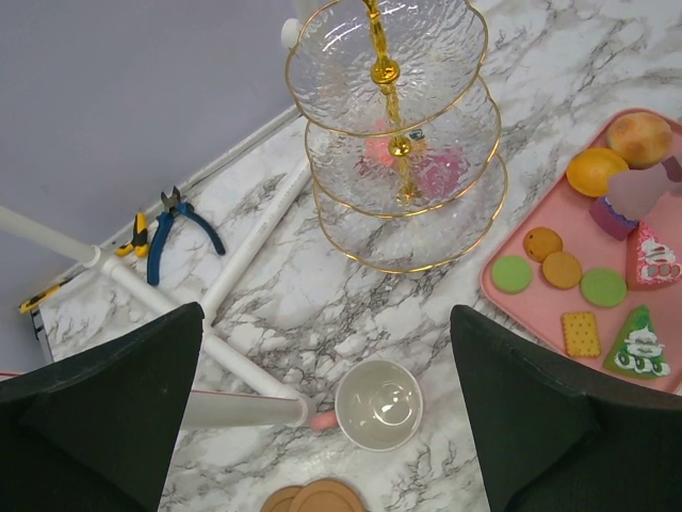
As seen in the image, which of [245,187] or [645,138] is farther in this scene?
[245,187]

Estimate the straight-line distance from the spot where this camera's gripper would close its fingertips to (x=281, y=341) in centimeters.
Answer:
39.9

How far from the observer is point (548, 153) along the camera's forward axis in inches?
20.76

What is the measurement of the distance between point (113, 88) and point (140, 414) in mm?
512

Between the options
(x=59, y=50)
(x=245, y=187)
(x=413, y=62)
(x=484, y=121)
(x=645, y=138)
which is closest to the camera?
(x=413, y=62)

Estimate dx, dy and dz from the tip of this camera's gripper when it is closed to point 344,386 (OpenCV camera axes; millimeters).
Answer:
(7, 101, 251)

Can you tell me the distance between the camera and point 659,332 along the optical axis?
43.2 cm

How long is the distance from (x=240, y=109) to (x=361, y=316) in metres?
0.355

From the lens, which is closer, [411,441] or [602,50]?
[411,441]

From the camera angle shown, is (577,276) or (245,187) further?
(245,187)

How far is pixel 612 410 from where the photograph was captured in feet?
0.197

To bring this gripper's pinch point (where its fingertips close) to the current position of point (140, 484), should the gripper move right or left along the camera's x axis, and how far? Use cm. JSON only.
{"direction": "left", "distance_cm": 4.4}

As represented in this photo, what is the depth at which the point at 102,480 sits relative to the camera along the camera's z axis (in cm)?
8.8

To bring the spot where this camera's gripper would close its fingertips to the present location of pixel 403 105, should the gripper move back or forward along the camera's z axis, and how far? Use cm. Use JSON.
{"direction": "forward", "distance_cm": 19.0}

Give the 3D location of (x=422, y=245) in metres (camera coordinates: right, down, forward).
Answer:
(0.098, -0.019, 0.528)

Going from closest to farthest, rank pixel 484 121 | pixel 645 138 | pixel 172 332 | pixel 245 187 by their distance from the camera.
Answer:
pixel 172 332 → pixel 645 138 → pixel 484 121 → pixel 245 187

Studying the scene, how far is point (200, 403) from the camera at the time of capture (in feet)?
0.864

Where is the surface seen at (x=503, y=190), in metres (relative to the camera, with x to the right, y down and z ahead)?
(0.201, -0.089, 0.525)

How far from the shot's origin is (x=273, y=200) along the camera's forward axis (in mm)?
579

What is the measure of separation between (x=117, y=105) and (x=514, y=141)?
19.87 inches

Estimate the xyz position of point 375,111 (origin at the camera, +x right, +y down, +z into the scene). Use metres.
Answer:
(0.025, -0.120, 0.333)

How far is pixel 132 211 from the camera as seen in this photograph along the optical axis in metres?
0.650

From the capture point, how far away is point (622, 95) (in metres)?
0.527

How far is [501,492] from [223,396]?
0.236m

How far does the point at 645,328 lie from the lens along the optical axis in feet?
1.334

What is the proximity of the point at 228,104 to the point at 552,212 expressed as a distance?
0.460 metres

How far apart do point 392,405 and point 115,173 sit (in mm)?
485
